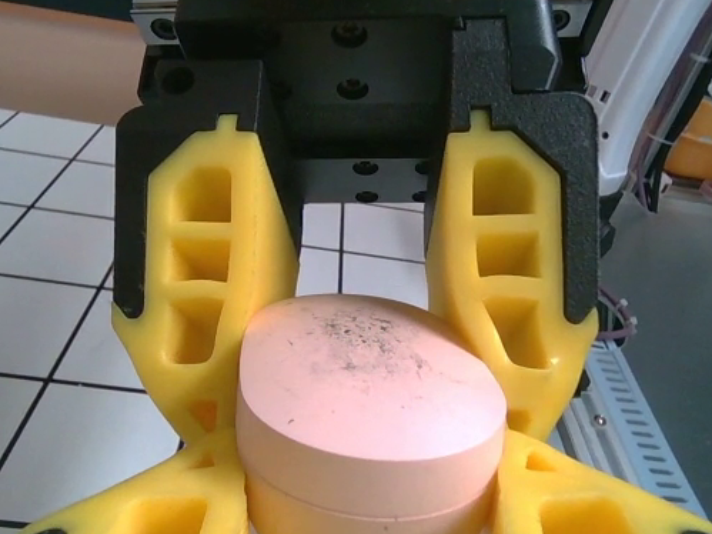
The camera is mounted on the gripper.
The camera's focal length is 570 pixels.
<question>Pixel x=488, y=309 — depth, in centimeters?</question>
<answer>Depth: 9.7 centimeters.</answer>
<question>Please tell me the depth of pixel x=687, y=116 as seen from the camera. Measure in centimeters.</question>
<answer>It's roughly 70.9 centimeters from the lens.</answer>
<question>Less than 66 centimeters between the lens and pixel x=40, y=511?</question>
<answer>Yep.</answer>
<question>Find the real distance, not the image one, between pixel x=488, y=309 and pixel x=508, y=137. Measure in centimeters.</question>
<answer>Roughly 3.0 centimeters in a straight line.</answer>
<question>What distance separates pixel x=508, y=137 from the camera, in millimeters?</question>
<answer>Roughly 99 millimeters.</answer>
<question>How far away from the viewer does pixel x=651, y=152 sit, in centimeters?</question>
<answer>About 74.1 centimeters.</answer>
